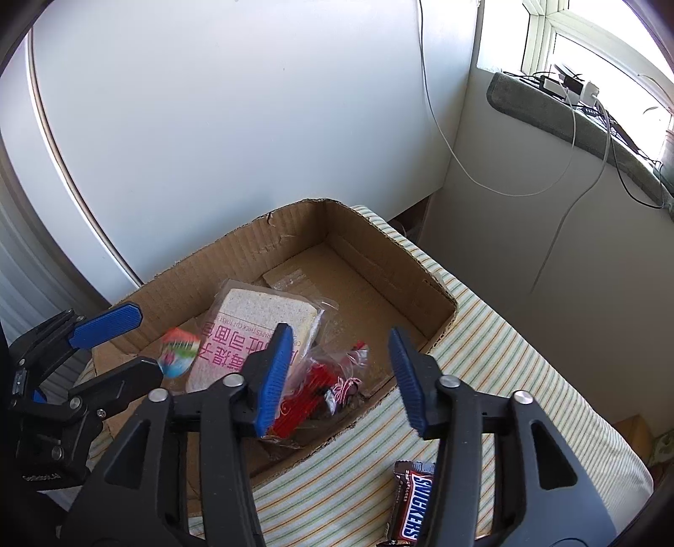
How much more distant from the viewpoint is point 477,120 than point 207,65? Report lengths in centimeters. 26.9 cm
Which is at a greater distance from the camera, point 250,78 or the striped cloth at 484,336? The striped cloth at 484,336
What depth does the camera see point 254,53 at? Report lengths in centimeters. 15.5 cm
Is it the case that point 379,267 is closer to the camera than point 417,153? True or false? True
